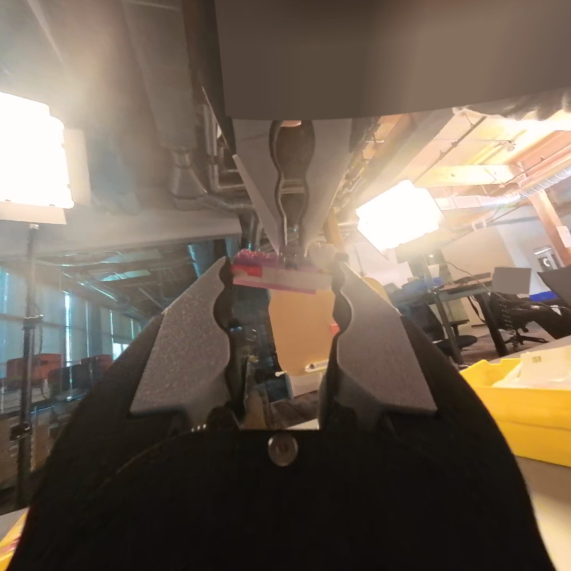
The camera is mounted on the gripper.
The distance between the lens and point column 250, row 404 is 2.84 m.
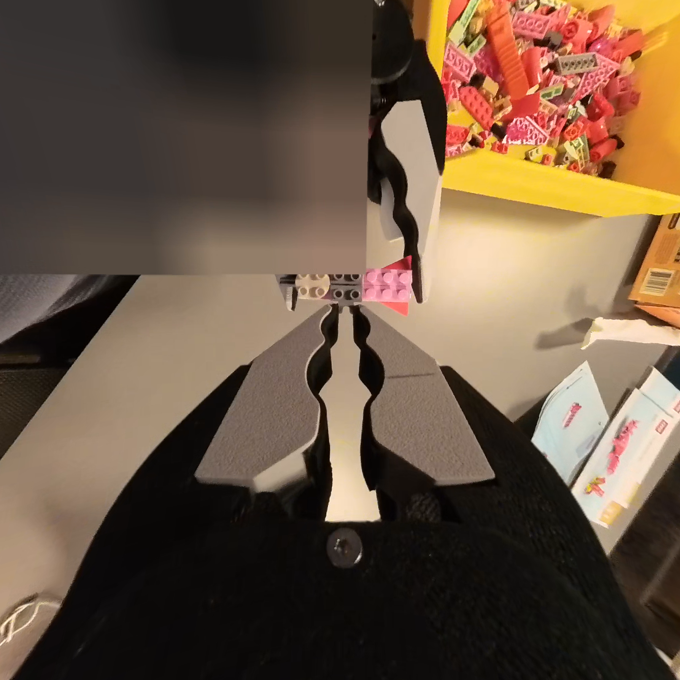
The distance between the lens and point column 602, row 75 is 0.30 m.
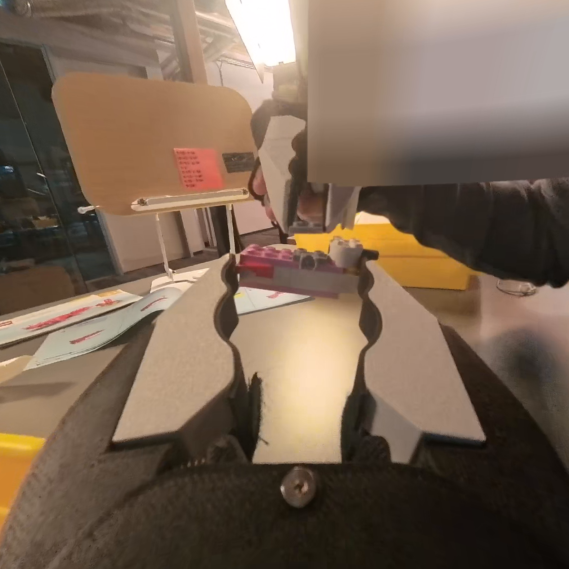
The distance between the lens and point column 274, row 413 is 0.23 m.
